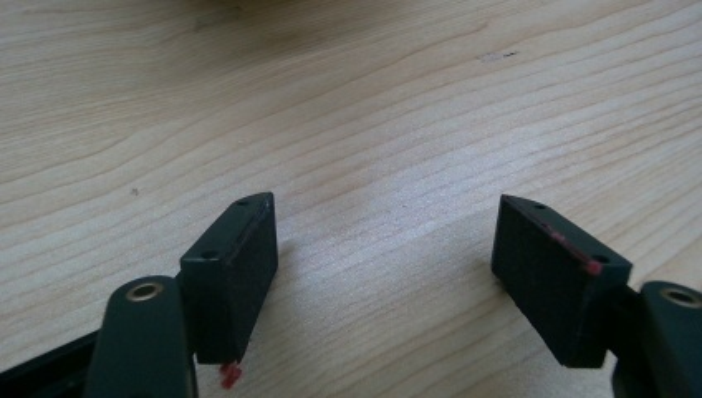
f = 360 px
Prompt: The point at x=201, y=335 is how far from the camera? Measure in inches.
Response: It's 2.7 in away.

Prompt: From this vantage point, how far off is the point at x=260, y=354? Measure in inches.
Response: Around 4.3 in.

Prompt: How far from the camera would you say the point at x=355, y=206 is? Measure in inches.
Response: Approximately 5.9 in.

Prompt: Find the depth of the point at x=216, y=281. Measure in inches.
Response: About 2.6 in.

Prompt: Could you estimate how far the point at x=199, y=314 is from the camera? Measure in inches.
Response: Estimated at 2.7 in.

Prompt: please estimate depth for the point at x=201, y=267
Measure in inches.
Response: About 2.6 in.

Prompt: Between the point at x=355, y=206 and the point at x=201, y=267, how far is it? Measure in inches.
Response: approx 3.5 in

